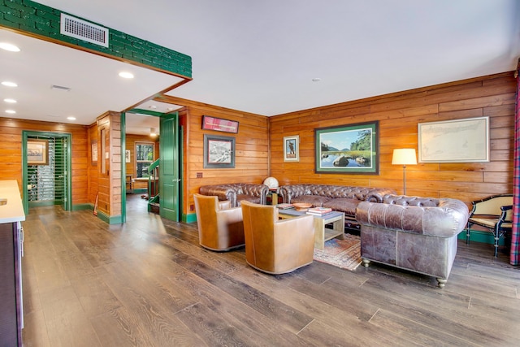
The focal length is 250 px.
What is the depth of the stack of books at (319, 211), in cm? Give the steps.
Opposite edges: (307, 210), (331, 212)
Real size: about 38.2 cm
Size in the image = sqrt((331 - 307)^2 + (212 - 210)^2) = 24 px
Depth = focal length * real size / size in the image = 250 * 38.2 / 24 = 397.9 cm
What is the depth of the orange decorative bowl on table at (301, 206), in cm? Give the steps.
Opposite edges: (292, 205), (312, 205)
Real size: about 32.4 cm
Size in the image = 312 - 292 = 20 px
Depth = focal length * real size / size in the image = 250 * 32.4 / 20 = 405.0 cm
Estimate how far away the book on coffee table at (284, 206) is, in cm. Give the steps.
Opposite edges: (276, 206), (293, 206)
Real size: about 30.7 cm
Size in the image = 293 - 276 = 17 px
Depth = focal length * real size / size in the image = 250 * 30.7 / 17 = 451.5 cm
